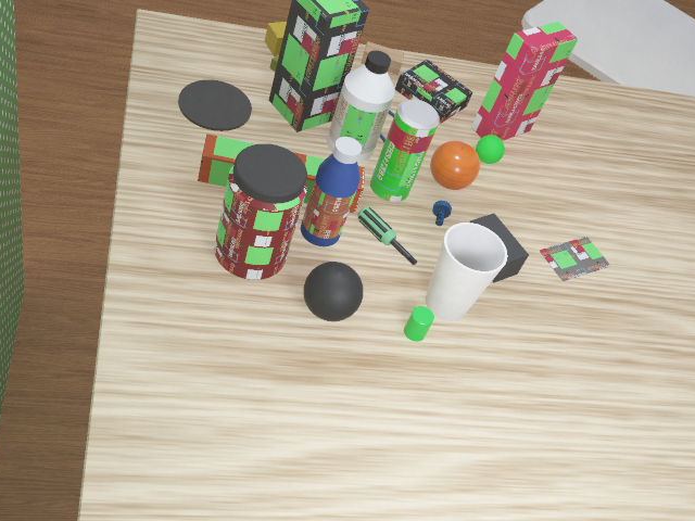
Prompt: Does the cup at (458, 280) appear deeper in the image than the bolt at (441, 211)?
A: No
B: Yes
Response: A

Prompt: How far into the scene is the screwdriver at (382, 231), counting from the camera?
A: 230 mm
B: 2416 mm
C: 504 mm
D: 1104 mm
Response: D

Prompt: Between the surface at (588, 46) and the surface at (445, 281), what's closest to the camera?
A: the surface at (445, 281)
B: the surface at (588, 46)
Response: A

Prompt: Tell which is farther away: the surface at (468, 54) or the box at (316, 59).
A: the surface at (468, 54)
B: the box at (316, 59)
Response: A

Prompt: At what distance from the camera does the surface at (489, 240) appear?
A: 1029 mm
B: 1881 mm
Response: A

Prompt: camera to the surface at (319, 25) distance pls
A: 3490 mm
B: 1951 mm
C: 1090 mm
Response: C

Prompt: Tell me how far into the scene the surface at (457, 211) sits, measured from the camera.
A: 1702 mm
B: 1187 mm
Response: B

